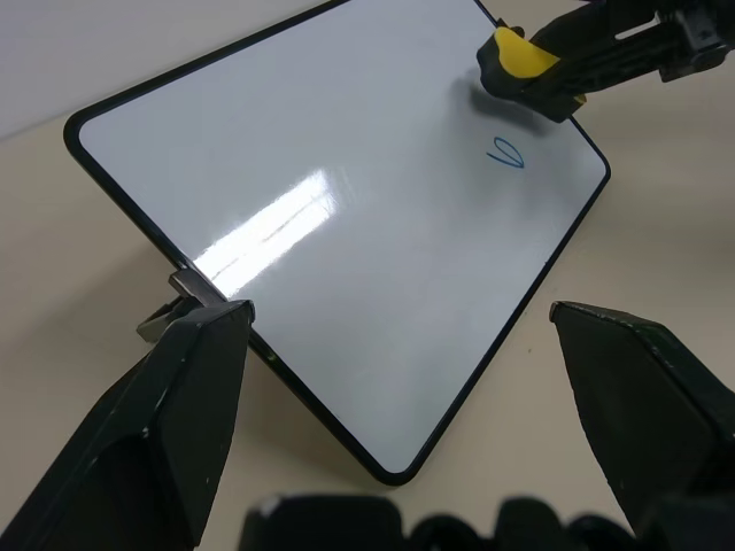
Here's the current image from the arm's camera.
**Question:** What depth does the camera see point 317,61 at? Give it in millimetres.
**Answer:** 215 millimetres

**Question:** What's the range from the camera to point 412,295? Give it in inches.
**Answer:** 8.3 inches

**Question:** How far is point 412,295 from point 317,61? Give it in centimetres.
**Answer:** 12.1 centimetres

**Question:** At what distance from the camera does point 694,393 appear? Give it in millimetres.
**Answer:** 64 millimetres

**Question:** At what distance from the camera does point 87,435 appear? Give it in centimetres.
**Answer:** 5.8 centimetres

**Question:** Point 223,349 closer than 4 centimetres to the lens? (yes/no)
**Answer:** no

